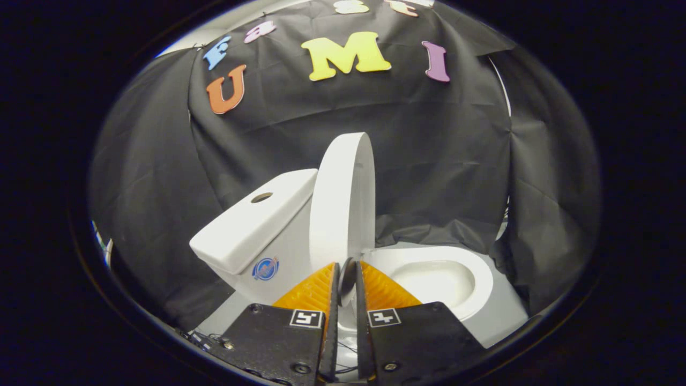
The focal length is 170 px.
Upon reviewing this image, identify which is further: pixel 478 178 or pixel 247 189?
pixel 247 189

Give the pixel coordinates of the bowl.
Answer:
[472,268]

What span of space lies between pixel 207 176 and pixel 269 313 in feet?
4.020

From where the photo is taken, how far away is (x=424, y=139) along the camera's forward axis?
0.823 m

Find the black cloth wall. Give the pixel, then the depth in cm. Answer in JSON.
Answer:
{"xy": [439, 161], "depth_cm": 87.6}

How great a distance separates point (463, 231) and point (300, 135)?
1257mm

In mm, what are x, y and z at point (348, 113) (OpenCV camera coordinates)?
(1, -477, 787)

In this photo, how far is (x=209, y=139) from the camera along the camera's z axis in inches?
31.73

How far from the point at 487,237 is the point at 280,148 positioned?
146.9 centimetres

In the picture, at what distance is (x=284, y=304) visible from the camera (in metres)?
0.078

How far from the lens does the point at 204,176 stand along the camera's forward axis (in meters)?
0.836

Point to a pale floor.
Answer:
[499, 321]

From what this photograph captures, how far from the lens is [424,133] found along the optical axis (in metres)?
0.803

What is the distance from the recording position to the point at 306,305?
80 mm

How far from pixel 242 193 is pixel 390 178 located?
994mm

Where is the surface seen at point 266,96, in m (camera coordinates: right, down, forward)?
(-0.458, -0.643, 0.730)

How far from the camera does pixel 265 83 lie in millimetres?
678

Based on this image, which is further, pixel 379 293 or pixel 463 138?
pixel 463 138

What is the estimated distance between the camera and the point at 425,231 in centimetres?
114.0

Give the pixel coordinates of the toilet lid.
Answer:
(343,198)

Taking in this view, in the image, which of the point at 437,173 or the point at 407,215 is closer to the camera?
the point at 437,173

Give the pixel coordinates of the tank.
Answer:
[251, 225]
